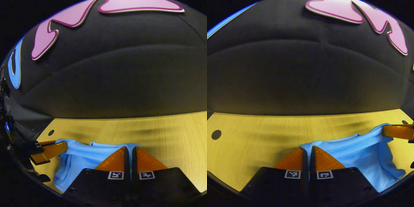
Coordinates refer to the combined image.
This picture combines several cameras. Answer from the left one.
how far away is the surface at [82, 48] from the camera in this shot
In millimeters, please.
145 millimeters.
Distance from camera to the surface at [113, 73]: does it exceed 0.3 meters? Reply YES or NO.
NO.
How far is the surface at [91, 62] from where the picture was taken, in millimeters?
163 millimeters.
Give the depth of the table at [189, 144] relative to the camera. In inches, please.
4.8 inches.
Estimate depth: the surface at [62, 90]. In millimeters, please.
257 millimeters.
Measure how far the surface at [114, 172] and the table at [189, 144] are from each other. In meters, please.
0.199 meters.
